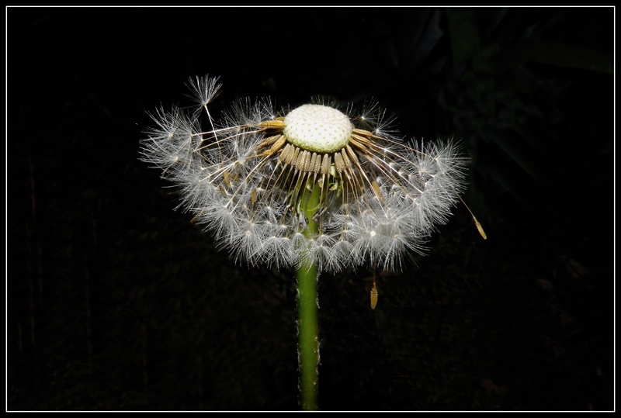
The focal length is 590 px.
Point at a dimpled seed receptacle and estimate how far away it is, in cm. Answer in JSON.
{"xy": [317, 128], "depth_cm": 7.9}
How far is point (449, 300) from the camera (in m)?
0.114
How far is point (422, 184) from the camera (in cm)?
9.2
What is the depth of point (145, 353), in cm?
11.6
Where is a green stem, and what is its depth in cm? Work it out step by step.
Pixel: (308, 313)
Edges: (308, 409), (314, 184)
Apparent span = √((314 − 308)² + (409 − 184)²) = 225 px
Real span ≈ 3.6 cm
Depth = focal length × real span / apparent span = 590 × 3.6 / 225 = 9.4 cm
